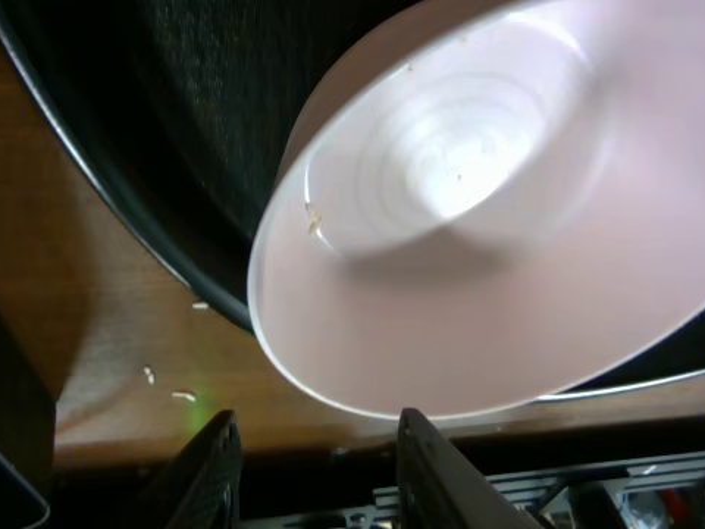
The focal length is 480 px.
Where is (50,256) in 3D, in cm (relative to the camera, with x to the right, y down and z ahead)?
(-9.4, -0.2, 14.1)

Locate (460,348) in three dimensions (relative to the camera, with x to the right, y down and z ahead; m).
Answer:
(0.034, 0.027, 0.154)

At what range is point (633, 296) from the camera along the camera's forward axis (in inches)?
5.39

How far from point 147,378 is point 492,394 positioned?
13.6 cm

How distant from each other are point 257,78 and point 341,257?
62mm

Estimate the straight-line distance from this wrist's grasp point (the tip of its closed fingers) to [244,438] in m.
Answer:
0.164

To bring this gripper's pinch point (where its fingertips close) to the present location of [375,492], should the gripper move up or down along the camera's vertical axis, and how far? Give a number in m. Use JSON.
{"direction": "down", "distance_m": 0.096}

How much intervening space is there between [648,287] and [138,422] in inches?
8.22

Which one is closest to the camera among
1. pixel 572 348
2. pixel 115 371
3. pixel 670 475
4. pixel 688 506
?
pixel 572 348

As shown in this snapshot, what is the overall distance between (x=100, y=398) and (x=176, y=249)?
0.115m

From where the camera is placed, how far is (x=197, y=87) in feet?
0.369

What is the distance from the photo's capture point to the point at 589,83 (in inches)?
5.06

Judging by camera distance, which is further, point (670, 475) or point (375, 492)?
point (670, 475)

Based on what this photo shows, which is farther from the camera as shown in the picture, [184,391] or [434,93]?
[184,391]

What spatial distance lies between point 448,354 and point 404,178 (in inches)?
2.24

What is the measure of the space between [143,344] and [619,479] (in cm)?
30.5

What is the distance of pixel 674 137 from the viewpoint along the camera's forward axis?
0.397 ft

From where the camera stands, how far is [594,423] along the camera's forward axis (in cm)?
30.1

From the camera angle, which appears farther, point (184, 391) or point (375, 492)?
point (375, 492)

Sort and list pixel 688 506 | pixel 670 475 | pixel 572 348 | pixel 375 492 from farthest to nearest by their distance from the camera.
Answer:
1. pixel 688 506
2. pixel 670 475
3. pixel 375 492
4. pixel 572 348

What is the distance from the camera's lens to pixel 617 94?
0.127 meters

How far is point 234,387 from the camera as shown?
0.680ft

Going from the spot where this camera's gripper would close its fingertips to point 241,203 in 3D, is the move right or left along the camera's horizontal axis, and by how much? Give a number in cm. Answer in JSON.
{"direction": "left", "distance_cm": 2.5}

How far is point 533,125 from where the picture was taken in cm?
13.7

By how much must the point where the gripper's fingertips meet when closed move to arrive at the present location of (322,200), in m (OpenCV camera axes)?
(-0.002, -0.053, 0.045)

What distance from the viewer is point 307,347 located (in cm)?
12.4

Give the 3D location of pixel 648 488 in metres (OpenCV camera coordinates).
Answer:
(0.203, 0.154, 0.337)
